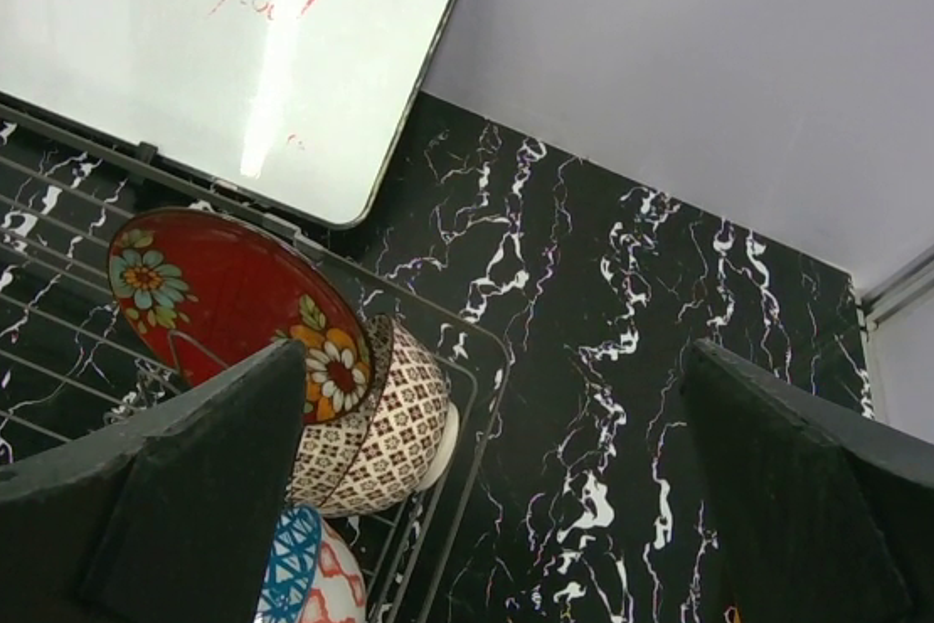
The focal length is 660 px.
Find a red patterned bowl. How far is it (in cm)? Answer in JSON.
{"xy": [207, 287], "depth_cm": 36.3}
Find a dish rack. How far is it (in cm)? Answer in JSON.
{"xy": [49, 366], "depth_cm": 40.5}
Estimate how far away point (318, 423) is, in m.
0.401
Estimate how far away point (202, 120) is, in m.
0.494
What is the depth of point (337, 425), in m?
0.393
